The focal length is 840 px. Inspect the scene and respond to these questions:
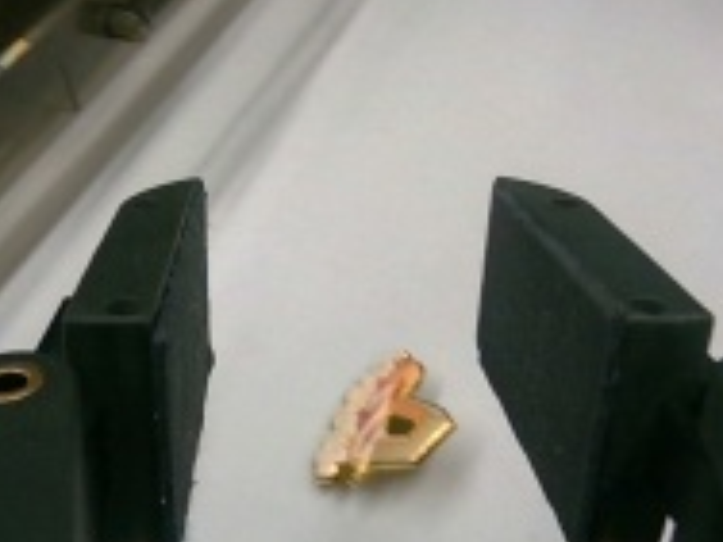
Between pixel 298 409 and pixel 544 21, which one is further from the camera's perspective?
pixel 544 21

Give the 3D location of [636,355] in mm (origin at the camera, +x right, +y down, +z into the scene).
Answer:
(25, 8, 80)

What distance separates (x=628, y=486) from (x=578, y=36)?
241mm

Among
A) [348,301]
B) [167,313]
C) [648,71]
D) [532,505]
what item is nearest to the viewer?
[167,313]

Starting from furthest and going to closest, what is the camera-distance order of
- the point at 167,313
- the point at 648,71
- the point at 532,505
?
the point at 648,71 > the point at 532,505 > the point at 167,313

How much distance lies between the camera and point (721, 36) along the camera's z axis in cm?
29.3

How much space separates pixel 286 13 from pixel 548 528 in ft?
0.725

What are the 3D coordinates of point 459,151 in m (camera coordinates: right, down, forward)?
(0.030, -0.037, 0.263)

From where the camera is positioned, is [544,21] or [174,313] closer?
[174,313]

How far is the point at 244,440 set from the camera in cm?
19.9

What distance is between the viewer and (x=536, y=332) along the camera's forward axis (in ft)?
0.318

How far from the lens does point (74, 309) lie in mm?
77

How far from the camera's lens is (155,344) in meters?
0.076

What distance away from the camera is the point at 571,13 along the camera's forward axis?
0.308 m

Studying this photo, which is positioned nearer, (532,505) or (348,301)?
(532,505)

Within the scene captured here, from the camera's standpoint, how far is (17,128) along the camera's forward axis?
0.207m

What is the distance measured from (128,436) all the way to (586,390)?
0.045 meters

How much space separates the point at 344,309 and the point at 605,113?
0.362ft

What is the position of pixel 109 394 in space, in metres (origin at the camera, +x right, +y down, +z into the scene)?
(-0.024, 0.012, 0.077)

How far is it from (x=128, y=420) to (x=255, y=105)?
22.0cm

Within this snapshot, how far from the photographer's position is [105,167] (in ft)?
0.885

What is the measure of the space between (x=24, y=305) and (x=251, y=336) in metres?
0.069

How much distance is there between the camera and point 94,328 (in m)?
0.075
